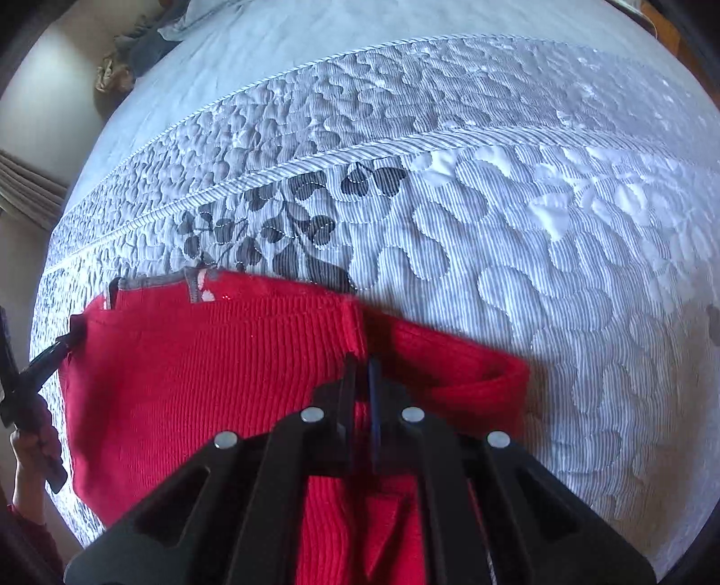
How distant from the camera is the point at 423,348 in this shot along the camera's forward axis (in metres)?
0.110

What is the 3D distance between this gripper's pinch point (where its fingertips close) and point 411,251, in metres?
0.063

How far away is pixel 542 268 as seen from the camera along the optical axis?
0.106 m

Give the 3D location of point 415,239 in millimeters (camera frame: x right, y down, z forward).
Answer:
(27, -28, 132)

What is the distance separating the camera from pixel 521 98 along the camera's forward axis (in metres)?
0.130

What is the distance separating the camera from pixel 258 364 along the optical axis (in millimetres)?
124

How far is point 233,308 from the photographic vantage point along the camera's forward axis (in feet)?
0.477

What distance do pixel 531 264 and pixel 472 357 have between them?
0.051 metres

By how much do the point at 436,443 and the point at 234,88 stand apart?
1.281ft

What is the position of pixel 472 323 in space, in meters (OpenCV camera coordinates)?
(0.049, 0.012, 0.113)

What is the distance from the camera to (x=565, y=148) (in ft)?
0.369

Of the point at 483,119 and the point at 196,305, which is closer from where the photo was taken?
the point at 483,119

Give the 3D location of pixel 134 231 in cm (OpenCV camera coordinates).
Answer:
(-25.3, -7.3, 22.6)

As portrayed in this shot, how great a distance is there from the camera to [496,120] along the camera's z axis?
5.20 inches

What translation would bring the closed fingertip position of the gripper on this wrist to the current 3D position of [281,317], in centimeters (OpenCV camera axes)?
(-4.0, -2.6, 0.2)

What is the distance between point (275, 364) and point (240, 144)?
0.653ft

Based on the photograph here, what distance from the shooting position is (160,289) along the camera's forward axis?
0.605 ft

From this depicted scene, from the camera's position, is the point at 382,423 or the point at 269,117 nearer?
the point at 382,423

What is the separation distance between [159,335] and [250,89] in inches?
10.69

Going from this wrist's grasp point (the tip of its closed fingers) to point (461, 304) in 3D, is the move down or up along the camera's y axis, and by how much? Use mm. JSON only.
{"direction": "up", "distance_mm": 33}

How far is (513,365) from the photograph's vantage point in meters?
0.097

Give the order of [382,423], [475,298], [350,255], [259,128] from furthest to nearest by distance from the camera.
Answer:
1. [259,128]
2. [350,255]
3. [475,298]
4. [382,423]

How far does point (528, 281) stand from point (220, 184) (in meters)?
0.228

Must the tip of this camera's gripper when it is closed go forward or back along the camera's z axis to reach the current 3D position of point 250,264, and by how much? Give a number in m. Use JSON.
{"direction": "forward", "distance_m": 0.034}

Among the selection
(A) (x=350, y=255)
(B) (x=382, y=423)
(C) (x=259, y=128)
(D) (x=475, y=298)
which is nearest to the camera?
(B) (x=382, y=423)

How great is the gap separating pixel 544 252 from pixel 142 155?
0.487m

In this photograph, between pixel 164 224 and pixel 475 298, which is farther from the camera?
pixel 164 224
